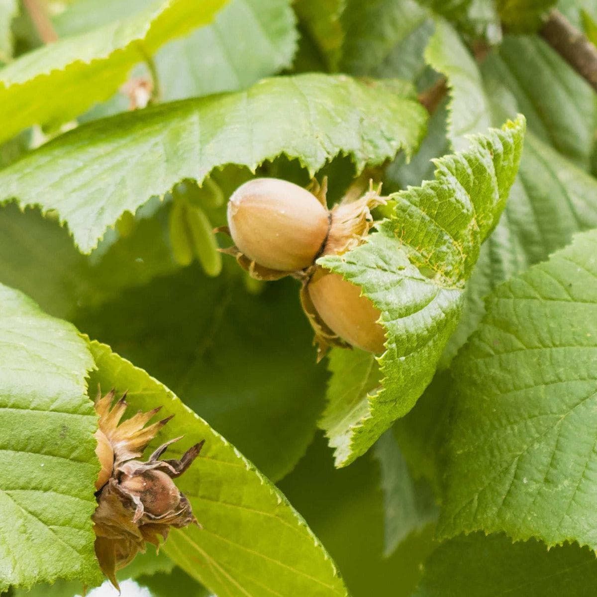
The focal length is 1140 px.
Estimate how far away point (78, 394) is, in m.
0.203
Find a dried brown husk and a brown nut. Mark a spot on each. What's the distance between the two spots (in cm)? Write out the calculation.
Dried brown husk: at (137, 487), depth ~ 19.9 cm
Brown nut: at (277, 224), depth ~ 21.3 cm
Offset in the image plane ~ 5.3 cm
Depth offset = 21.3 - 19.9 = 1.4 cm
Total distance = sqrt(offset in the image plane**2 + depth offset**2) = sqrt(5.3**2 + 1.4**2) = 5.5 cm
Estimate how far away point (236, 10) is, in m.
0.321
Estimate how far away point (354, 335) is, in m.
0.211
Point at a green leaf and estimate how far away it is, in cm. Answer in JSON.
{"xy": [418, 283], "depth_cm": 20.4}
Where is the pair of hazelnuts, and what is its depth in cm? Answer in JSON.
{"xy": [297, 246], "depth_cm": 21.5}
